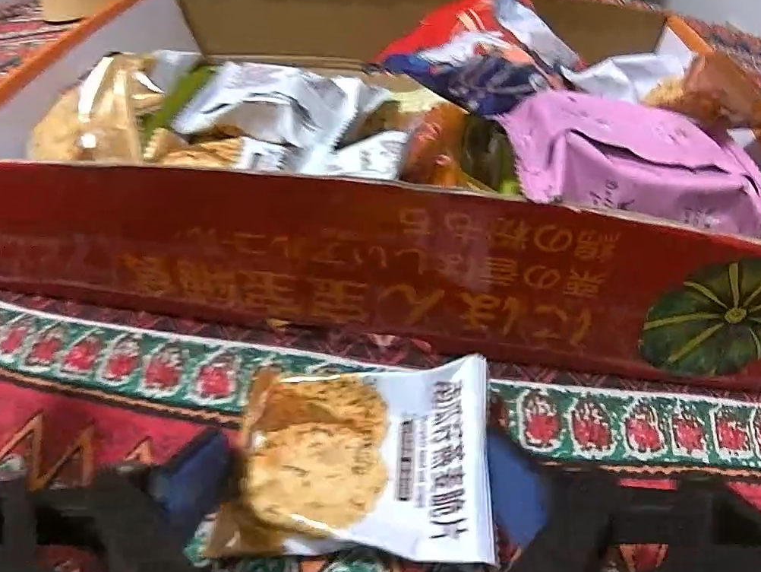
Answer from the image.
Tracing a straight line with your finger from the pink packet at pixel 590,150 toward the cracker packet at pixel 380,460, do you move right or left?
Answer: Left.
If things can only be pushed rightward in the camera's view, which of the pink packet at pixel 590,150 or the cracker packet at pixel 380,460 should be pushed to widen the gap between them?
Answer: The pink packet.
Does the red cardboard box at pixel 502,278 come after or before the image centre in a left-to-right scan?
Answer: After.
Sweeping your gaze down the frame from its upper edge, which would you notice first, the pink packet at pixel 590,150 or the cracker packet at pixel 380,460?
Answer: The pink packet.
